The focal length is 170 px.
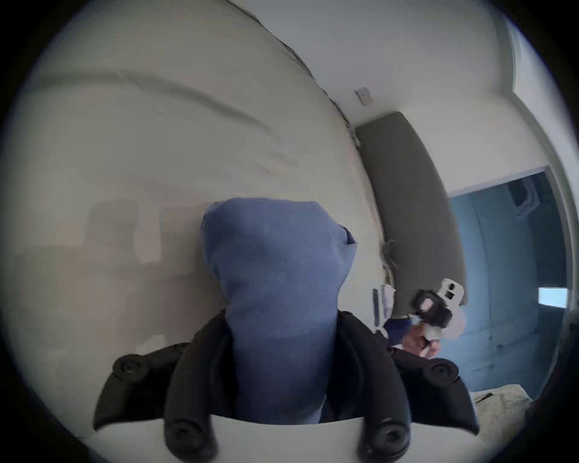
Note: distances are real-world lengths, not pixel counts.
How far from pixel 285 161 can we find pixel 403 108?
152.4 centimetres

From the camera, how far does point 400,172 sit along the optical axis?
96.1 cm

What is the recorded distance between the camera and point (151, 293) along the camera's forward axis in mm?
97

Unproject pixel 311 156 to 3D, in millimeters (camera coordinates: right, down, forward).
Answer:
(52, -185, 389)

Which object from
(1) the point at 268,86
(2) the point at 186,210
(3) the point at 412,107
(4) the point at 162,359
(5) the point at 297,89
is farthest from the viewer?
(3) the point at 412,107

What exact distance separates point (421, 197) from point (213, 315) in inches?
46.10

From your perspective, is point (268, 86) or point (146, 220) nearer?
point (146, 220)

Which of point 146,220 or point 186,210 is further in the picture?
point 186,210

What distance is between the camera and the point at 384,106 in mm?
1031

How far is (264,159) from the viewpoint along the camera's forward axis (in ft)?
0.798

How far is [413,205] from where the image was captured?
34.45 inches

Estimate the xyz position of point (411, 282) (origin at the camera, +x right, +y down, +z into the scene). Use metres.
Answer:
(0.695, 0.286, 0.792)

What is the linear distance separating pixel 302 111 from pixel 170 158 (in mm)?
456

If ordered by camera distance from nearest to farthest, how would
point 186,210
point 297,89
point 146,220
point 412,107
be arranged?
point 146,220 → point 186,210 → point 297,89 → point 412,107

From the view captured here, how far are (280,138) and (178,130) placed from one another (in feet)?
0.659

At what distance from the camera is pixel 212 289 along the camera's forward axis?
0.139 metres

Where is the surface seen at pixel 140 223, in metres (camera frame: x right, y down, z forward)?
(-0.117, -0.007, 0.101)

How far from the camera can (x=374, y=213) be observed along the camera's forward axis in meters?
0.913

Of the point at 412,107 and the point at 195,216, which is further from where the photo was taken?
the point at 412,107

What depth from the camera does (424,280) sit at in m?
0.743

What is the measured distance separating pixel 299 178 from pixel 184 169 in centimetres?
21.9

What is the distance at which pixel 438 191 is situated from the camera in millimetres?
773

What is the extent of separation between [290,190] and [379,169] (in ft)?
3.580
